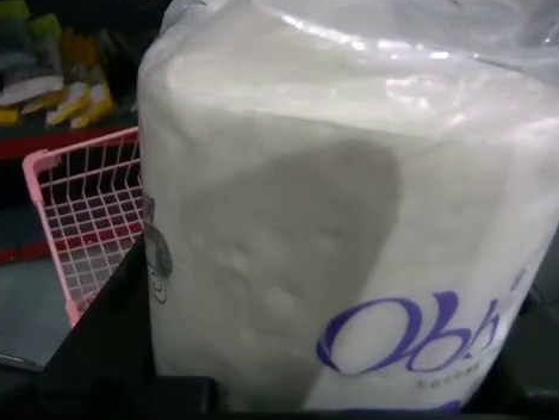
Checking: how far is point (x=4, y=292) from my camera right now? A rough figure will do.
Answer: approx. 1059mm
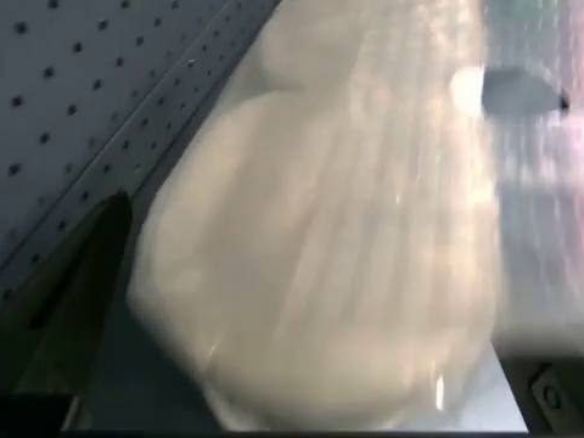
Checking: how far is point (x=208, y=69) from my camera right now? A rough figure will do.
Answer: approx. 362mm
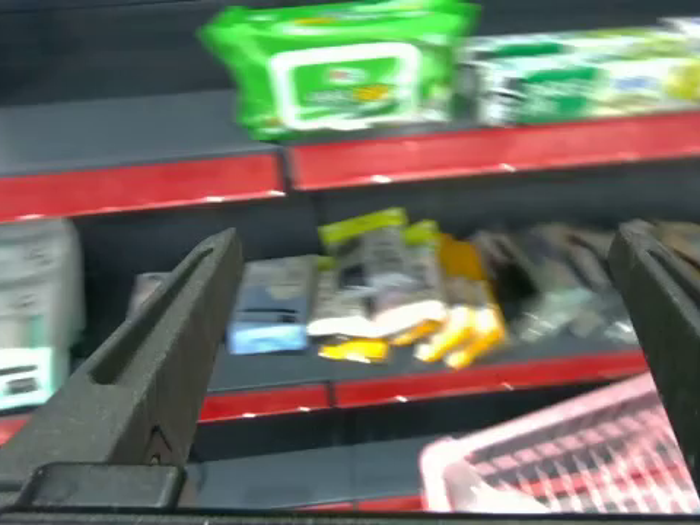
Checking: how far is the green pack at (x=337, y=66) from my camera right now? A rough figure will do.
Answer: approx. 390mm
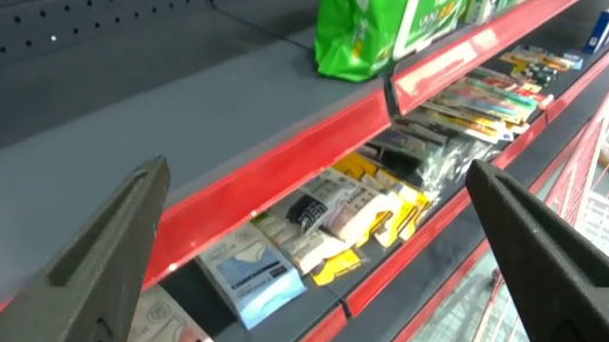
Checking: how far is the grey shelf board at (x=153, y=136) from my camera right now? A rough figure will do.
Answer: approx. 310mm
